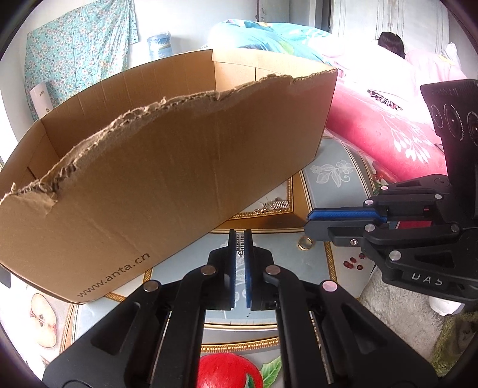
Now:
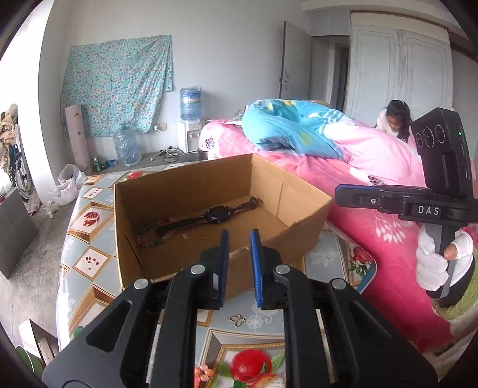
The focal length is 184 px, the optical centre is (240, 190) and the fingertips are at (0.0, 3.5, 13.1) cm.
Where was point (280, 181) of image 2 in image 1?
[252, 68]
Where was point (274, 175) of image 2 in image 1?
[245, 65]
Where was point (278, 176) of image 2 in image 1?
[250, 64]
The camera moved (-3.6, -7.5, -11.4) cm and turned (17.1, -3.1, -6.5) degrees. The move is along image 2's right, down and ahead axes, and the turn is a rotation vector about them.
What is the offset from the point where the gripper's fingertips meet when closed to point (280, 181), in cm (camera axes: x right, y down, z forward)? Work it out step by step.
In image 1: (252, 68)
Lens distortion: too large to triangulate
Depth ≈ 35.7 cm
Right of the camera = (x - centre x) · depth / focal length = (280 - 240) · 35.7 / 184 = 7.8 cm
Down from the camera = (y - centre y) · depth / focal length = (181 - 190) · 35.7 / 184 = -1.7 cm
From the fingertips = (right, down, depth) - fingertips = (7.8, -1.7, 35.7) - (0.0, 3.5, 13.1) = (7.8, -5.2, 22.6) cm
Between the fingers? no
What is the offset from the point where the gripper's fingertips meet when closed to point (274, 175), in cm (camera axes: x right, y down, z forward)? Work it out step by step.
In image 1: (245, 65)
Lens distortion: too large to triangulate
Depth ≈ 36.8 cm
Right of the camera ≈ 7.0 cm
Down from the camera ≈ -2.9 cm
From the fingertips = (right, down, depth) - fingertips = (7.0, -2.9, 36.8) - (0.0, 3.5, 13.1) = (7.0, -6.4, 23.7) cm
Between the fingers? no
